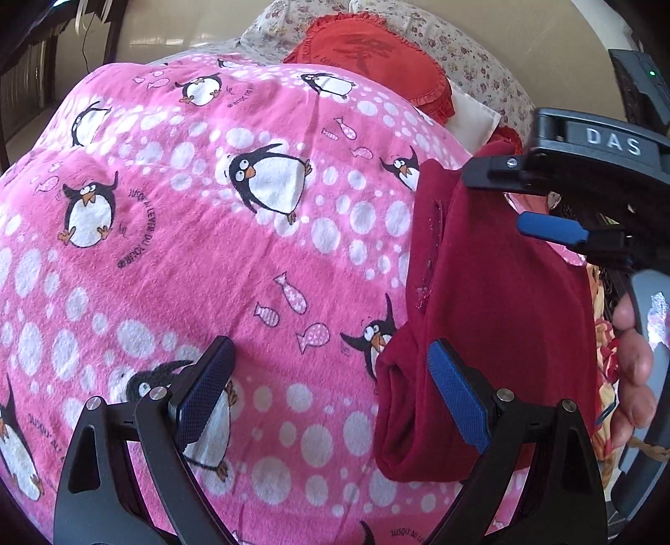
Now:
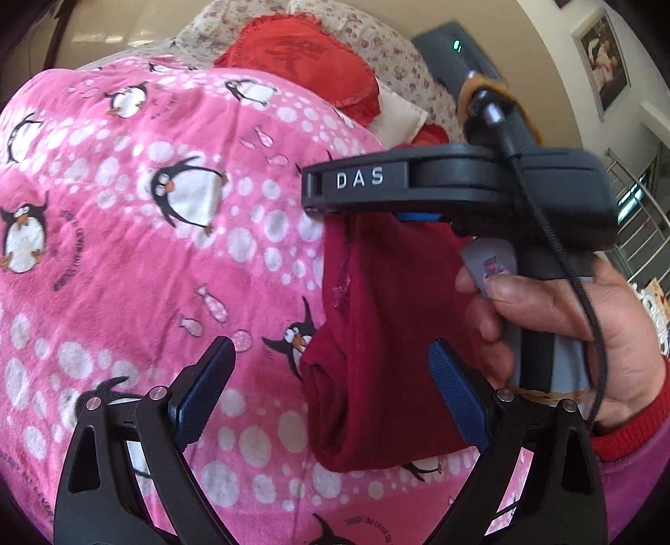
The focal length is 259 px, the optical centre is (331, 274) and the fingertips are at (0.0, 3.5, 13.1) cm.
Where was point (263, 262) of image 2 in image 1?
[348, 254]
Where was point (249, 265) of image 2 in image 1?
[333, 257]
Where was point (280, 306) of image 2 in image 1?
[362, 302]
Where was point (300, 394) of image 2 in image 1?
[372, 395]
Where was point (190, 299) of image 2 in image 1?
[268, 287]
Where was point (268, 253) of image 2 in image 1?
[353, 246]
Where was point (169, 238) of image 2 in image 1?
[249, 223]
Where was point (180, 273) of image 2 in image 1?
[259, 259]
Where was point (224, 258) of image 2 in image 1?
[307, 247]
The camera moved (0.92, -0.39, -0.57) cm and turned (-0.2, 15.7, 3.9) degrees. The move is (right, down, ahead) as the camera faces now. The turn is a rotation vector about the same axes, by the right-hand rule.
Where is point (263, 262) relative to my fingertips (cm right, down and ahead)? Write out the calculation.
Same point in image 1: (348, 254)
Lens distortion: too large to triangulate
Depth ≈ 15.7 cm
Right of the camera = (x - centre x) · depth / focal length = (263 - 331) · 15.7 / 259 = -4.1 cm
Down from the camera = (y - centre y) · depth / focal length = (262 - 274) · 15.7 / 259 = -0.7 cm
Offset = (right, down, depth) - fingertips = (-4.1, -0.7, 15.7) - (0.0, 3.5, 13.1) = (-4.1, -4.2, 2.6) cm
Would the fingertips close on that exact spot? no
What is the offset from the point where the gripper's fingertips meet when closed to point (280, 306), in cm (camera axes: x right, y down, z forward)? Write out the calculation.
Same point in image 1: (362, 302)
Lens distortion: too large to triangulate
Depth ≈ 15.6 cm
Right of the camera = (x - centre x) · depth / focal length = (280 - 331) · 15.6 / 259 = -3.1 cm
Down from the camera = (y - centre y) · depth / focal length = (306 - 274) · 15.6 / 259 = 1.9 cm
Offset = (right, down, depth) - fingertips = (-3.1, 1.9, 15.6) - (0.0, 3.5, 13.1) = (-3.1, -1.6, 2.5) cm
Would the fingertips close on that exact spot? no
